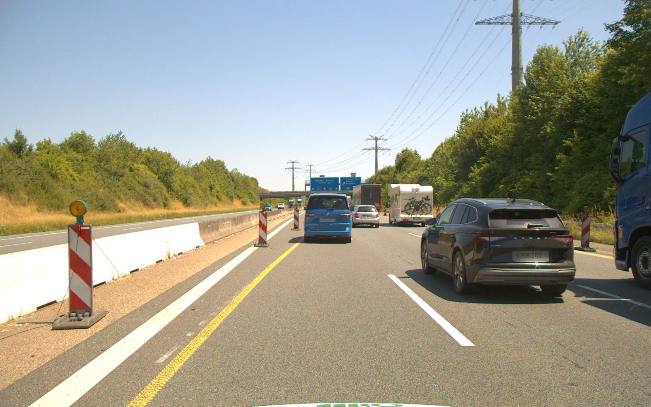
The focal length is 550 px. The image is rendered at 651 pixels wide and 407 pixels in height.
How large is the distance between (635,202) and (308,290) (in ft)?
21.9

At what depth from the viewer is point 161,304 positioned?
8.17m

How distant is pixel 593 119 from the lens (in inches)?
1492

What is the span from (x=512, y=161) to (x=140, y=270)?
49226mm

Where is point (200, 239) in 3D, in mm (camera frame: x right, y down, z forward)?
(-4658, 1350, 19622)

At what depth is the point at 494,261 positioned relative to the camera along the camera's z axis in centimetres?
847

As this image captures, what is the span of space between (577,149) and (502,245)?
29.8 metres

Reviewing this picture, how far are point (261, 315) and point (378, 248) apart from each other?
11.5m

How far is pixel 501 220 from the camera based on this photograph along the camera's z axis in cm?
859

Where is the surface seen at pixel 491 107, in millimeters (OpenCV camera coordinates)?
(21348, -11761, 72625)

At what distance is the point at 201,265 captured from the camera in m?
13.2

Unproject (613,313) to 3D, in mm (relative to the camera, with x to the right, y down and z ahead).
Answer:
(3996, 1520, 7724)

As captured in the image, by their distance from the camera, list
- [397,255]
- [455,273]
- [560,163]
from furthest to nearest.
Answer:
[560,163] > [397,255] > [455,273]

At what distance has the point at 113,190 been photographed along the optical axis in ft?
249

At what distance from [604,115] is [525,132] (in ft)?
52.0

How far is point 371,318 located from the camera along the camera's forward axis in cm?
715

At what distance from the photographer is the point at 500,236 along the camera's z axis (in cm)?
850

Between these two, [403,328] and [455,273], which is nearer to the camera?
[403,328]

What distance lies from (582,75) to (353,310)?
43898mm

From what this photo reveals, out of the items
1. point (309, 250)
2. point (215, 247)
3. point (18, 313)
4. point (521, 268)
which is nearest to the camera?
point (18, 313)

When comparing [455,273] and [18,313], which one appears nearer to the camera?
[18,313]

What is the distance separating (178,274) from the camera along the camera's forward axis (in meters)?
11.5

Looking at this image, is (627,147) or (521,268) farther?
(627,147)
